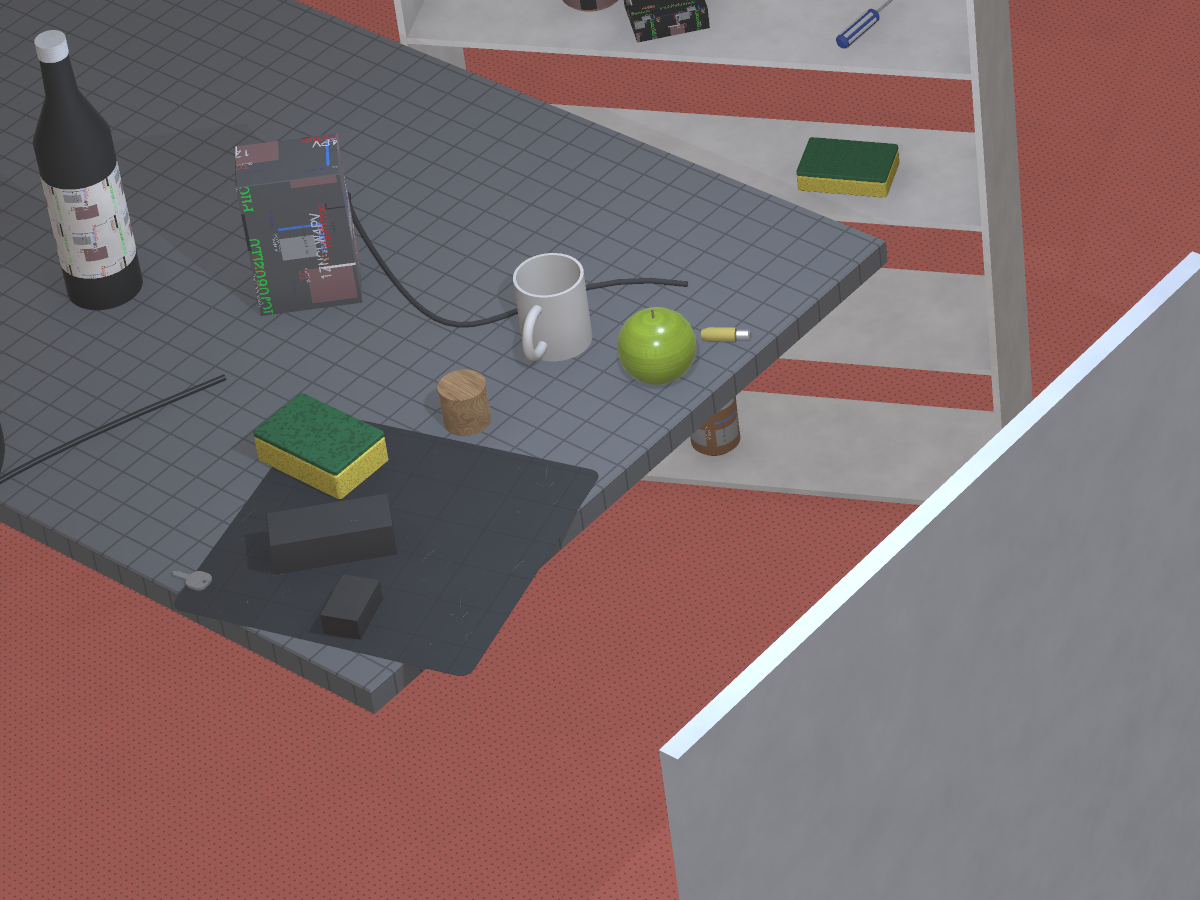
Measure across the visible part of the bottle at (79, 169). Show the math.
Physical span ≈ 7.4 cm
Opposite edges: (41, 178), (116, 161)
Span in pixels = √((116 − 41)² + (178 − 161)²) = 77 px
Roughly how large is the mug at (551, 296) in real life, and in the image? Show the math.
Physical span ≈ 10.3 cm
Opposite edges: (545, 254), (560, 360)
Span in pixels = √((560 − 545)² + (360 − 254)²) = 107 px
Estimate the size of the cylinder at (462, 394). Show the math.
Physical span ≈ 6.2 cm
Opposite edges: (459, 370), (469, 435)
Span in pixels = √((469 − 459)² + (435 − 370)²) = 66 px
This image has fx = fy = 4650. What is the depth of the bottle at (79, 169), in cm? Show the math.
Distance from the camera = focal length × physical span ÷ span in pixels = 4650 × 7.4 ÷ 77 = 446.9 cm
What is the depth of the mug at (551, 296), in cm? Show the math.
Distance from the camera = focal length × physical span ÷ span in pixels = 4650 × 10.3 ÷ 107 = 447.6 cm
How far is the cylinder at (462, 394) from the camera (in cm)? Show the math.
Distance from the camera = focal length × physical span ÷ span in pixels = 4650 × 6.2 ÷ 66 = 436.8 cm
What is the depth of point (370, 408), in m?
4.43
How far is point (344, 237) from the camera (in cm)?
450.4
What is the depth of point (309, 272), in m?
4.53
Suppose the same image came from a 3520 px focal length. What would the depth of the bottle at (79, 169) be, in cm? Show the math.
Distance from the camera = focal length × physical span ÷ span in pixels = 3520 × 7.4 ÷ 77 = 338.3 cm
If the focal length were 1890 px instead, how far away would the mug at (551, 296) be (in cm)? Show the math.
Distance from the camera = focal length × physical span ÷ span in pixels = 1890 × 10.3 ÷ 107 = 181.9 cm
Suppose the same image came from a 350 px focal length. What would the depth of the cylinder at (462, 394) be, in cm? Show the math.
Distance from the camera = focal length × physical span ÷ span in pixels = 350 × 6.2 ÷ 66 = 32.9 cm
